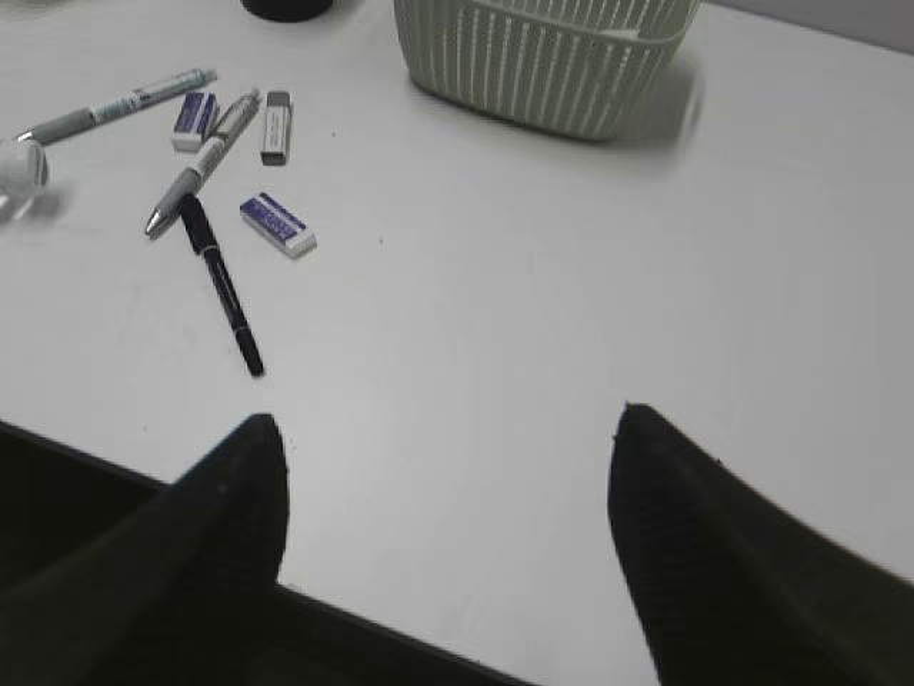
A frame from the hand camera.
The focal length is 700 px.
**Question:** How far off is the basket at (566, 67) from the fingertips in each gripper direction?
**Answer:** Right by 7.9 cm, then up by 3.2 cm, then forward by 37.2 cm

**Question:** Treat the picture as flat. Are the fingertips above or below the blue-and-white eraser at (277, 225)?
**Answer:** Below

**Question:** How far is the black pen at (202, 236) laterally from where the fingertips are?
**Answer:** Left by 14.3 cm

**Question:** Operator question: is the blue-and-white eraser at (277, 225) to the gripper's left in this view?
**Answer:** Yes

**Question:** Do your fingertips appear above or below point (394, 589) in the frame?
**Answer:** Above

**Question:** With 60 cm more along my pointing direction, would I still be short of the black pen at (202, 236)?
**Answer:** No

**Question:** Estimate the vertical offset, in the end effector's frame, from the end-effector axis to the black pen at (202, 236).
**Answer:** Down by 5.6 cm

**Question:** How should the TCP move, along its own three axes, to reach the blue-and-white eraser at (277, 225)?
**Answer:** Left by 10.0 cm, then down by 5.2 cm, then forward by 31.2 cm

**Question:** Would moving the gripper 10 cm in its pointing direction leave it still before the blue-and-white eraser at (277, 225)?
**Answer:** Yes

